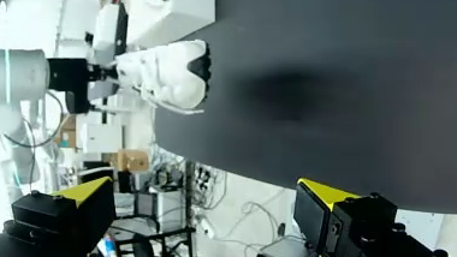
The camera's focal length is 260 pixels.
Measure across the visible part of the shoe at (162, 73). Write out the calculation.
True size ≈ 9.0 cm
Endpoints: (162, 46), (162, 106)
Size in pixels = 106 - 46 = 60 px
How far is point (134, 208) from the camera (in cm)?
199.7
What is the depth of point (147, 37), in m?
0.850
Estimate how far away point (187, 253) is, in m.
2.093
